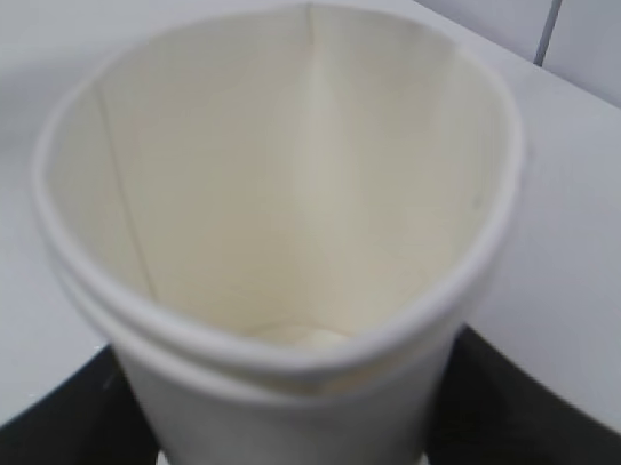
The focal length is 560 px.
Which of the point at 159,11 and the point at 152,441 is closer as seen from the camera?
the point at 152,441

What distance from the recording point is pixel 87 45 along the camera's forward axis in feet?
1.541

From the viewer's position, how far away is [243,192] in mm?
123

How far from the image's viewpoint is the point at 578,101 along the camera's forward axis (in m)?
0.382

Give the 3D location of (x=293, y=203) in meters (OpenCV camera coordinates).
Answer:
(-0.004, -0.007, 0.129)

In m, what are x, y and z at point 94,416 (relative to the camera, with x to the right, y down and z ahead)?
(-0.030, 0.025, 0.078)

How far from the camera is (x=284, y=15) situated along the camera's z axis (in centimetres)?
10.3

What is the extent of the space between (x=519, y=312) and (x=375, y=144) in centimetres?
16.5

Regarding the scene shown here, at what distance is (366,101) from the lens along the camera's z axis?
0.108 m

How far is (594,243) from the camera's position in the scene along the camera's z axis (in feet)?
0.916

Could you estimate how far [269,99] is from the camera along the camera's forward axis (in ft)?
0.367

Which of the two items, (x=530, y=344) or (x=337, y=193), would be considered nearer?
(x=337, y=193)

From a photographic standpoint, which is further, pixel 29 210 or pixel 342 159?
pixel 29 210

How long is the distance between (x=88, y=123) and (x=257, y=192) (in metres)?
0.048

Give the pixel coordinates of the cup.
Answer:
[284, 257]

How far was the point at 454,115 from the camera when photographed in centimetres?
9.3

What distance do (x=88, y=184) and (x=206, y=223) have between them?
0.129ft

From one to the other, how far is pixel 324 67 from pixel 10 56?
1.443 ft
